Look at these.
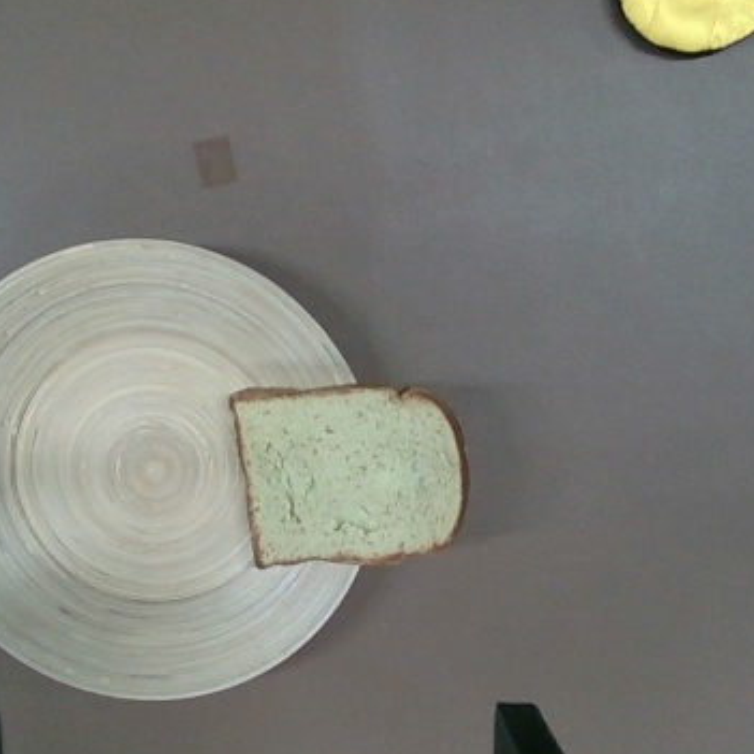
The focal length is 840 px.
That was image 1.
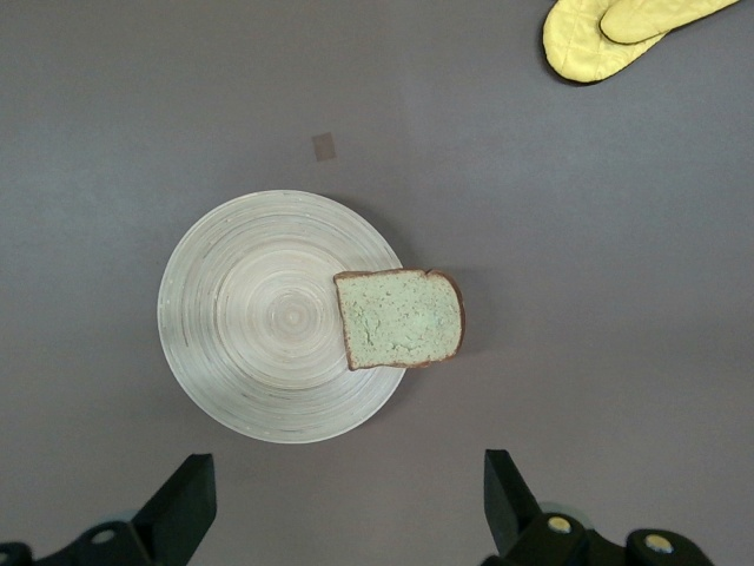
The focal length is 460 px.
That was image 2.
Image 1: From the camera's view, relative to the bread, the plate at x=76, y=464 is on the left.
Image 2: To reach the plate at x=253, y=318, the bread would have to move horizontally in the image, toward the left.
